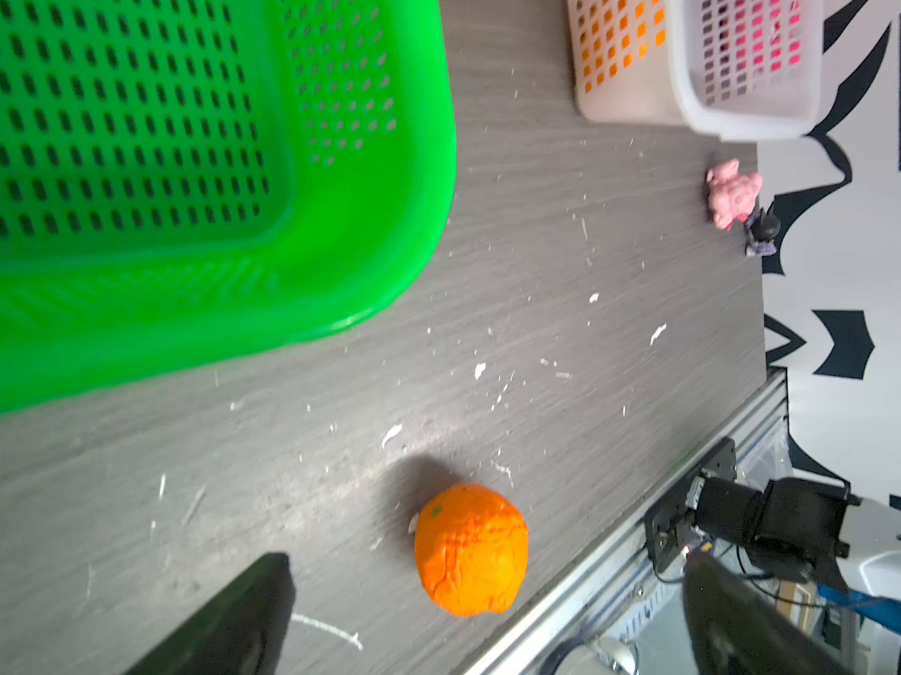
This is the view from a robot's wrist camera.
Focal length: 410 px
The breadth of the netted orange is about 66 mm.
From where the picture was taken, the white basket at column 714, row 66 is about 415 mm away.
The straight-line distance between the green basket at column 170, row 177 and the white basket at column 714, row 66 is 489 mm.
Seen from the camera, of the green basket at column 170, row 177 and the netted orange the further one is the netted orange.
